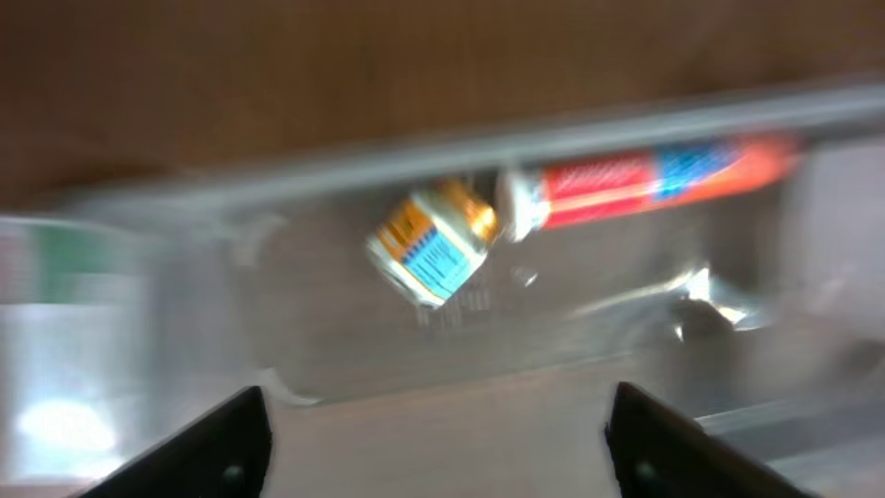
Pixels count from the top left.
Would the tool's pointing direction hit within 4 cm of the gold-lidded jar at (432, 242)? Reply YES or NO.
YES
Would the gripper still be short of the gold-lidded jar at (432, 242) after advancing 23 cm in the direction it points? Reply YES or NO.
NO
